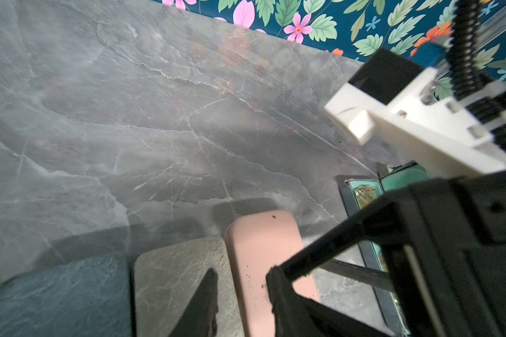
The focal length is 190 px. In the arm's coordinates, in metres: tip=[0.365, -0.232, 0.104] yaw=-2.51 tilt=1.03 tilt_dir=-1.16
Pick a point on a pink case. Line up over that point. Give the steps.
Pink case: pixel (262, 238)
Spot straight below the gripper: (224, 278)
Error right in the picture ≈ 0.033 m
Error up in the picture ≈ 0.029 m
Picture right, in the arm's axes = (cos(yaw), sin(yaw)) = (cos(-2.51), sin(-2.51)) = (-0.807, -0.590)
Picture up, in the arm's axes = (-sin(yaw), cos(yaw)) = (0.590, -0.807)
Move = error right × picture right + error up × picture up = 0.033 × (-0.807, -0.590) + 0.029 × (0.590, -0.807) = (-0.010, -0.043) m
Target = tip + move = (0.365, -0.232) + (-0.010, -0.043) = (0.355, -0.275) m
Distance to move = √((-0.010)² + (-0.043)²) = 0.044 m
Already lined up (within 0.02 m)? 0.044 ≥ 0.02, so no
